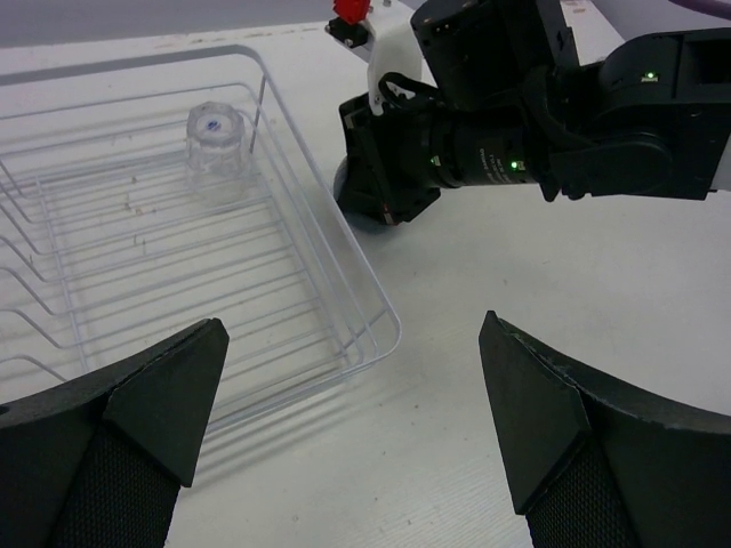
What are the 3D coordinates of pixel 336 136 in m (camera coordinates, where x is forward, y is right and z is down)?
(0.521, -0.043, -0.165)

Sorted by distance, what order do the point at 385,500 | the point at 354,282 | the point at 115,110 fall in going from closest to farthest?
the point at 385,500, the point at 354,282, the point at 115,110

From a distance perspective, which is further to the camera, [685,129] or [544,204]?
[544,204]

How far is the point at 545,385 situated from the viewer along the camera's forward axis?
9.0 cm

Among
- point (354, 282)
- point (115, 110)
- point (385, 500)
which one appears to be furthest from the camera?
point (115, 110)

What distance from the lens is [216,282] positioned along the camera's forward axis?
0.413 metres

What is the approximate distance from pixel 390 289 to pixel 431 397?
0.112 m

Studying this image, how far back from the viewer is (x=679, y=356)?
19.10 inches

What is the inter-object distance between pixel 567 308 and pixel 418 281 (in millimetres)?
168

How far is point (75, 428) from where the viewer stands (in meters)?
0.078

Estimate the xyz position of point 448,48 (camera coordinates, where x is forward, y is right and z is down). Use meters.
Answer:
(0.230, 0.039, -0.119)

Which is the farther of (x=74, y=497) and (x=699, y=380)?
(x=699, y=380)

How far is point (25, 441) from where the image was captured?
6.7cm

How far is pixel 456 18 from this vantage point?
21.8cm

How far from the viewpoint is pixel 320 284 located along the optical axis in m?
0.434

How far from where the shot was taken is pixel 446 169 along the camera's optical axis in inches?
11.66

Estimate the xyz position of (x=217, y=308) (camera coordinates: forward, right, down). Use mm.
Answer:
(402, -140, 28)

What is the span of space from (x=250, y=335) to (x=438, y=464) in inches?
7.84

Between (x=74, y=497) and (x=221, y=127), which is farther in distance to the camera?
(x=221, y=127)

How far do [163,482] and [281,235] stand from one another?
355 mm

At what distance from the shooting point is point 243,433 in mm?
362

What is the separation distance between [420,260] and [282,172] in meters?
0.177

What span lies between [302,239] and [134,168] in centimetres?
18.4
